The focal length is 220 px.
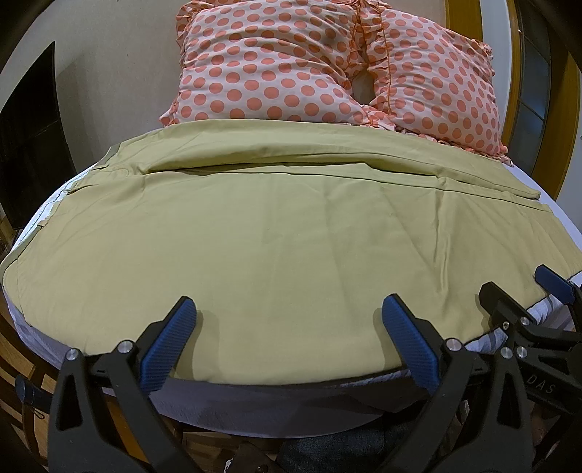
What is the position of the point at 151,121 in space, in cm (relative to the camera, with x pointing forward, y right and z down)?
(54.5, -44.9, -37.6)

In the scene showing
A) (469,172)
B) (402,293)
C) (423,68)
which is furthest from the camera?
(423,68)

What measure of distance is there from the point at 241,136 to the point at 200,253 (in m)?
0.27

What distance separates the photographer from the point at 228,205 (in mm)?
185

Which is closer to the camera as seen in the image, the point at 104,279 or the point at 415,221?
the point at 104,279

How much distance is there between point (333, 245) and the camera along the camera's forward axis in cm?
14.8

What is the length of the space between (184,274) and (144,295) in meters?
0.03

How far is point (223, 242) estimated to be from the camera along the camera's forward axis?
0.494ft

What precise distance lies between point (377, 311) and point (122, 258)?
0.588 feet

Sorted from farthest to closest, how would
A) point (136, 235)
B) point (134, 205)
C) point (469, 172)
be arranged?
point (469, 172) > point (134, 205) > point (136, 235)

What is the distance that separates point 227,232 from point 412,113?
1.518 feet

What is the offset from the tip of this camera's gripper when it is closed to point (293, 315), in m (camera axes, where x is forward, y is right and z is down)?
(-0.020, 0.002, 0.005)

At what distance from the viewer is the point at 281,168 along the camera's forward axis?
0.776 feet

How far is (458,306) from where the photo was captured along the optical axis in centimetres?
10.6

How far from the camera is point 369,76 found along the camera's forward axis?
1.518ft

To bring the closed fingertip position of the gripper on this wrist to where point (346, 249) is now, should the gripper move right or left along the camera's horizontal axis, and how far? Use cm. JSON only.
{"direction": "right", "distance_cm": 3.7}

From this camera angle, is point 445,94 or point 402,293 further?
point 445,94

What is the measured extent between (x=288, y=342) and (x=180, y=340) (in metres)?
0.05

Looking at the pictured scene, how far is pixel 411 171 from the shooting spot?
0.787 ft

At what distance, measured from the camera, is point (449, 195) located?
0.679 ft

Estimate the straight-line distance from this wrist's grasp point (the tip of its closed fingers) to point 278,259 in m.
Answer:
0.02

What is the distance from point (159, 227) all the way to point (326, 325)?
0.15 metres

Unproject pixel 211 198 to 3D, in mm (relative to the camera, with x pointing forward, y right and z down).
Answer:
(194, -72, -36)

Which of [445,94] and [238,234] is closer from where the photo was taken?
[238,234]

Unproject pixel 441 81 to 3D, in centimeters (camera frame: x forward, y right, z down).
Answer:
(31.8, 33.7, -34.9)

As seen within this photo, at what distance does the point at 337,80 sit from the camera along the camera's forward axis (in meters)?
0.43

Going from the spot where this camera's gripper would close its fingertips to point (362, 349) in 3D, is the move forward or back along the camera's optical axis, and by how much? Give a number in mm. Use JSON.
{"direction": "back", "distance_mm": 35}
